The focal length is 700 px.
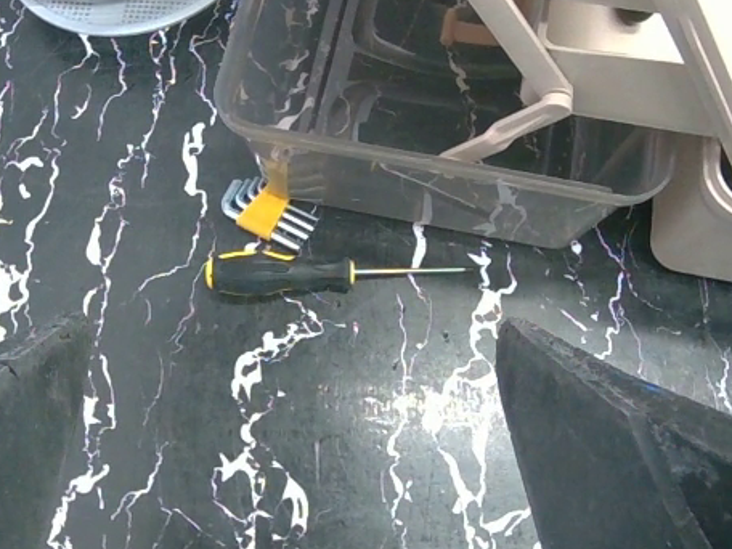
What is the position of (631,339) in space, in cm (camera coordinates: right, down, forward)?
(14.8, 3.6, 40.5)

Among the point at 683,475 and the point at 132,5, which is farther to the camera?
the point at 132,5

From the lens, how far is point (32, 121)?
44.3 centimetres

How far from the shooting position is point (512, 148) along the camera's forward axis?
44.3cm

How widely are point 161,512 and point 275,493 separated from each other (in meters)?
0.062

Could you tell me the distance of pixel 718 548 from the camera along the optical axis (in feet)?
0.252

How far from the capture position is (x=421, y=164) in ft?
1.066

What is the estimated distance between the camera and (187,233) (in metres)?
0.419

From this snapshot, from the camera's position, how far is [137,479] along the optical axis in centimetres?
37.2

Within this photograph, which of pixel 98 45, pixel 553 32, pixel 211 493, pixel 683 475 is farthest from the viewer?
pixel 98 45

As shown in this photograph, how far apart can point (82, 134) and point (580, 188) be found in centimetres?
31.2

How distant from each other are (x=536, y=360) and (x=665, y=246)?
0.298 m

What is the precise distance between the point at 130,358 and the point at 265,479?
4.09 inches

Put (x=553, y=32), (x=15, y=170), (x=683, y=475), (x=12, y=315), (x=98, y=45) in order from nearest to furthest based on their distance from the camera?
(x=683, y=475) → (x=553, y=32) → (x=12, y=315) → (x=15, y=170) → (x=98, y=45)

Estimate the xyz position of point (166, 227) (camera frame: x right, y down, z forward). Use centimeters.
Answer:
(-12.4, -2.9, 42.0)

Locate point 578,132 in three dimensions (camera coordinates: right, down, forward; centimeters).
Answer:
(12.7, -8.6, 43.0)

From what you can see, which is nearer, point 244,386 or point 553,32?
point 553,32

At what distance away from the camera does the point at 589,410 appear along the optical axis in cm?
10.7

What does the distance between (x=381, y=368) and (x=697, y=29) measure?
0.753ft

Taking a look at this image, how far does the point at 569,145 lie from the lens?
440 millimetres

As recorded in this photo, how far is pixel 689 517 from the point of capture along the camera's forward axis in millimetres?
82

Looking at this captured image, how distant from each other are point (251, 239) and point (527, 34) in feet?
0.709

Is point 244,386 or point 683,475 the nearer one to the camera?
point 683,475
